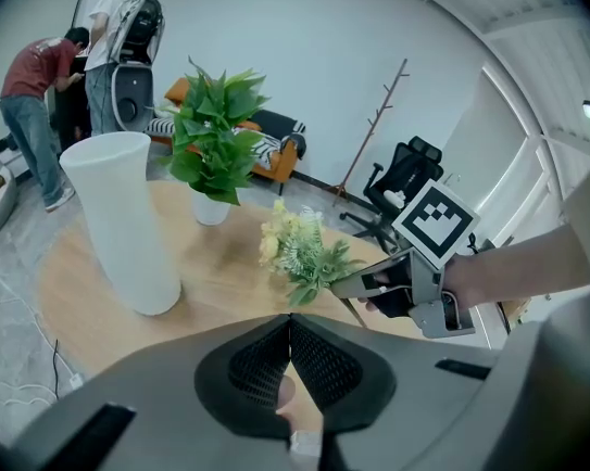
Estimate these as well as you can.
What's the depth of the spot at column 425, row 335 in this frame?
1) 0.14 m
2) 0.30 m
1) 0.14 m
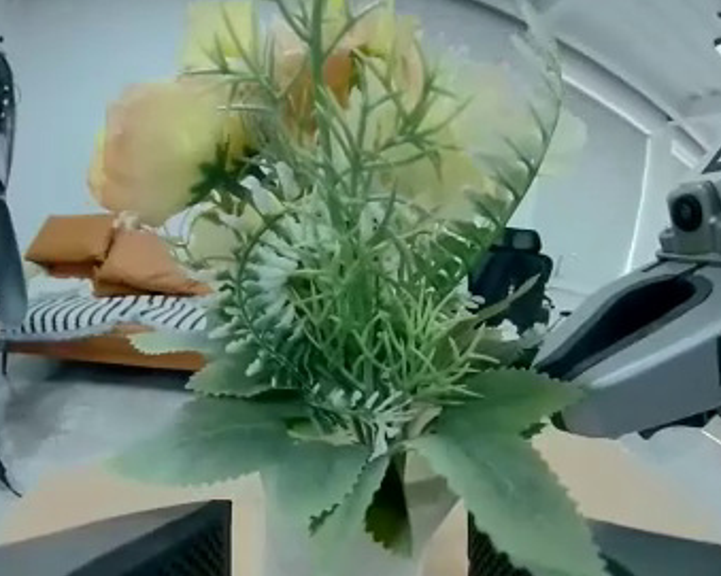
What's the depth of the spot at column 541, row 207 in this frame?
1) 7.00 m
2) 4.00 m
3) 2.29 m
3) 2.29 m
